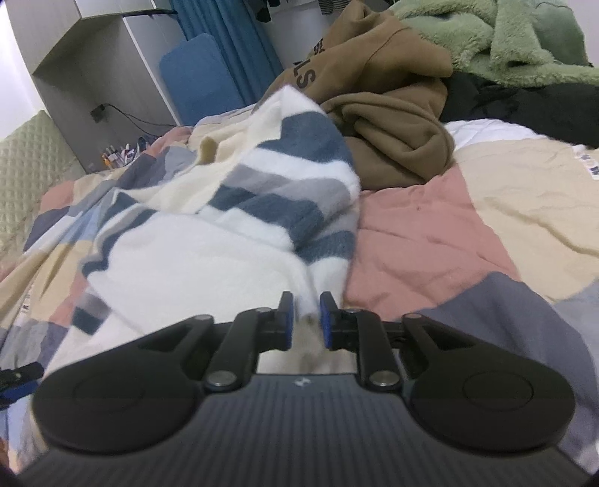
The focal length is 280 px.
Give me the range from the camera to the spot at 353,188. I need it in centimeters.
=> Approx. 26.3 cm.
Give me the range from the camera to the spot at 243,339. I need it in centimeters.
=> Approx. 7.5 cm.
Give me the range from the camera to the spot at 194,148. I need it in centimeters.
=> Approx. 72.1 cm.
